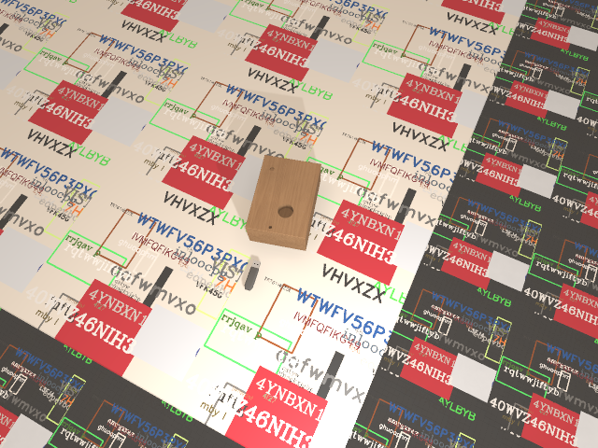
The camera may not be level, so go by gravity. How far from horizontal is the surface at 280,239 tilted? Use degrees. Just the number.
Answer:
90
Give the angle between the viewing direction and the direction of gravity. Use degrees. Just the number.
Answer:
22
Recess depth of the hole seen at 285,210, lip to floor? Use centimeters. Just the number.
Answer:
1.7
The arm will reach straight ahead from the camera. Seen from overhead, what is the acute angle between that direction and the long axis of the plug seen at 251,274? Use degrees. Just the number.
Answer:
20
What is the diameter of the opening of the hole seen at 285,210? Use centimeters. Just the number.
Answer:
2.5
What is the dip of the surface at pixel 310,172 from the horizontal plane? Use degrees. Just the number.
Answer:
0
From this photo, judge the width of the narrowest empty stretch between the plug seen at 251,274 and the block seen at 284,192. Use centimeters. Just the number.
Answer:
3.4
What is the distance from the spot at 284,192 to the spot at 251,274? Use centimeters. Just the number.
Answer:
14.4
